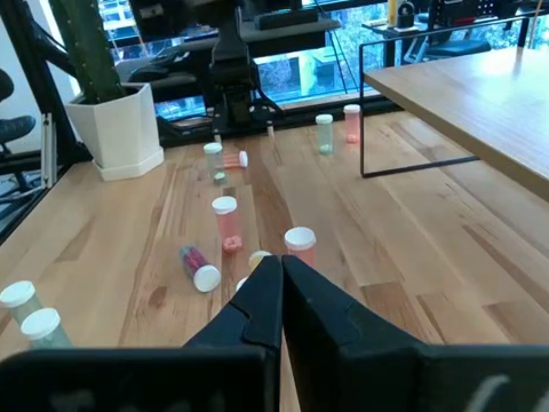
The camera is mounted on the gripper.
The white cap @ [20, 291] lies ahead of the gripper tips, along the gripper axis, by 17.3 centimetres.
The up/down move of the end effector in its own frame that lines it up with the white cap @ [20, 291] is 12.2 centimetres down.
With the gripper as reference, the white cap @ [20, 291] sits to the left.
